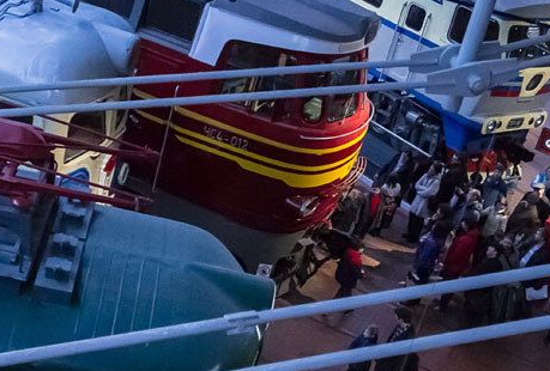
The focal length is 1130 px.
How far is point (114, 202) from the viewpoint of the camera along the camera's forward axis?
8932 millimetres

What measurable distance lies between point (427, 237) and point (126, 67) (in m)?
4.81

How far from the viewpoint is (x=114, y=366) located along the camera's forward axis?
275 inches

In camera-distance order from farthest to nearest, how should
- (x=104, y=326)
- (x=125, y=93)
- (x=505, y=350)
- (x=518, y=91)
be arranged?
(x=518, y=91) → (x=505, y=350) → (x=125, y=93) → (x=104, y=326)

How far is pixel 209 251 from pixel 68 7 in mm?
4557

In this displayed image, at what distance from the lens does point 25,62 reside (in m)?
10.5

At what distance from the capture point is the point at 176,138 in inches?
522

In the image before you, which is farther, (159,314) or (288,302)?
(288,302)

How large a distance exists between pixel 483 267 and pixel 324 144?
8.06ft

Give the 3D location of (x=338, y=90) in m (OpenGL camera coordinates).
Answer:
(0.51, 0.76, -9.04)

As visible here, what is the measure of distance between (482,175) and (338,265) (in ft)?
14.8

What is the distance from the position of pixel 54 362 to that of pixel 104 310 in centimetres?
46

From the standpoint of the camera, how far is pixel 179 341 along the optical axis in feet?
23.6

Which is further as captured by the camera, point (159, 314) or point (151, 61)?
point (151, 61)

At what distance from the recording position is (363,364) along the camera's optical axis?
11788 mm

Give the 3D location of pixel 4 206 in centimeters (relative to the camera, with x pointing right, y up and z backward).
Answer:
(-174, -14, -733)

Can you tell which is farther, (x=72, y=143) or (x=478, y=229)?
(x=478, y=229)

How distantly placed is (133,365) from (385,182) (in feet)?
34.7

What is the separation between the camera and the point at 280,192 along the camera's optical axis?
1319 cm

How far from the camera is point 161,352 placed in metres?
7.12

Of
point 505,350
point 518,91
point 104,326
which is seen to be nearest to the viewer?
point 104,326

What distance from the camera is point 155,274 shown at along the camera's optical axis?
7.42m

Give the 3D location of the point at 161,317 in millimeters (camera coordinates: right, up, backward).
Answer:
(-724, -844, -7189)
